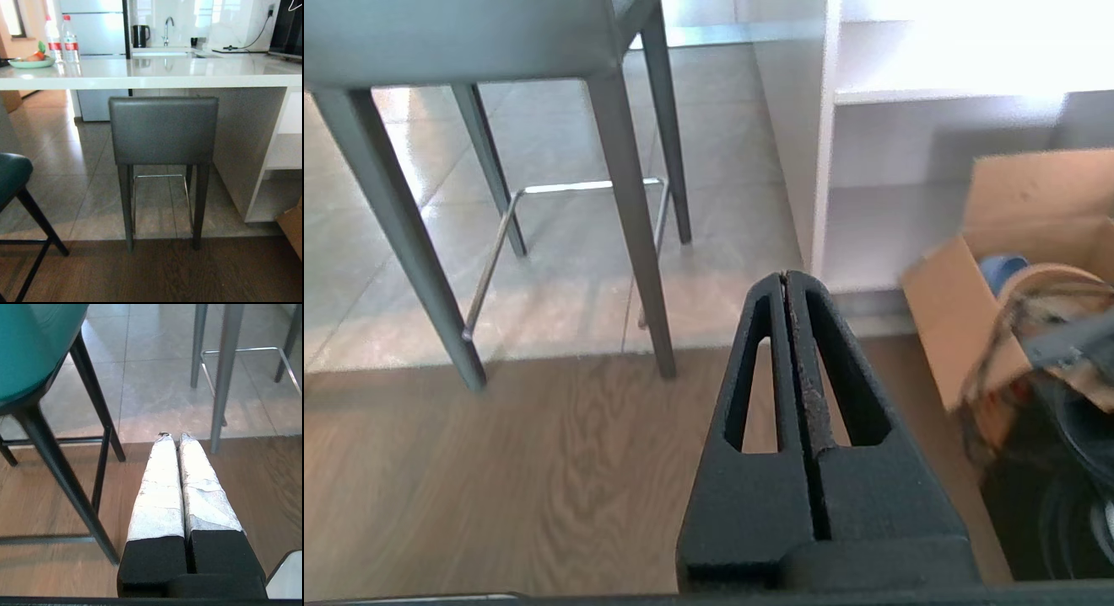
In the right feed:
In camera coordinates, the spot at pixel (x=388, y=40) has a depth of 637 mm.
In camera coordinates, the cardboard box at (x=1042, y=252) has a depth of 913 mm.
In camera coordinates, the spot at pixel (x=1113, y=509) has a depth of 461 mm.
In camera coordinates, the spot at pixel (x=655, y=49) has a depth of 1015 mm.
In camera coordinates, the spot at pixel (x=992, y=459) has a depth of 737 mm.
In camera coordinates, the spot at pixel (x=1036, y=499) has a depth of 616 mm.
